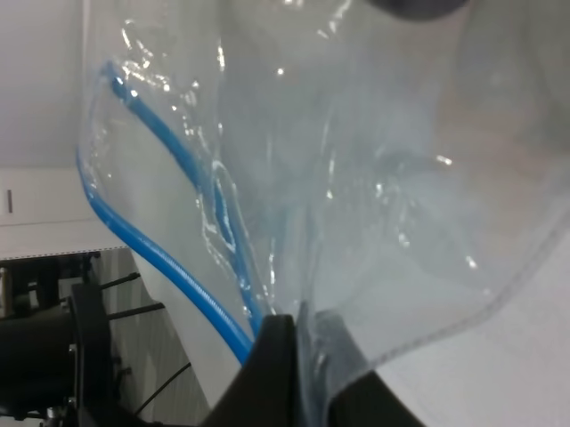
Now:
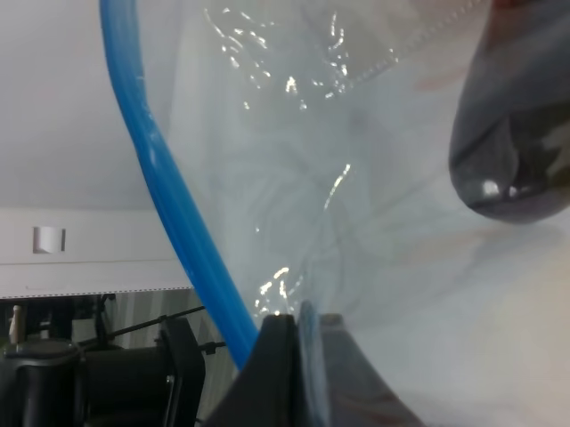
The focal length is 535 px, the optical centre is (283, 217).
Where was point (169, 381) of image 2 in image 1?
[72, 349]
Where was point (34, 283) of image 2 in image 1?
out of view
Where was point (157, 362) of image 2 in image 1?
[59, 331]
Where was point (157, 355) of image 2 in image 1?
[60, 323]
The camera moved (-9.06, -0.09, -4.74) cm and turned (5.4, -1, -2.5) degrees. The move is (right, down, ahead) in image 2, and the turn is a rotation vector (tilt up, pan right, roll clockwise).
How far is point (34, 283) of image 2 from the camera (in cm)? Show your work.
In image 1: out of view, so can't triangulate
Depth by eye ≈ 150.8 cm
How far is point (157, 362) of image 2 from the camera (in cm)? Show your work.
In image 1: (59, 331)
Lens distortion: small
With the camera's turn undone = (59, 331) rotated by (-5.4, 1, 2.5) degrees = (59, 374)
Parallax in x = 59 - 157 = -98 px
Pixels from centre = 59 - 283 = -224 px
Depth = (focal length × move right - pixels from centre × move ahead) / parallax = (535 × (-9.06) - (-224) × (-4.74)) / (-98) = (-4847.1 - 1061.76) / (-98) = -5908.86 / (-98) = 60.3 cm
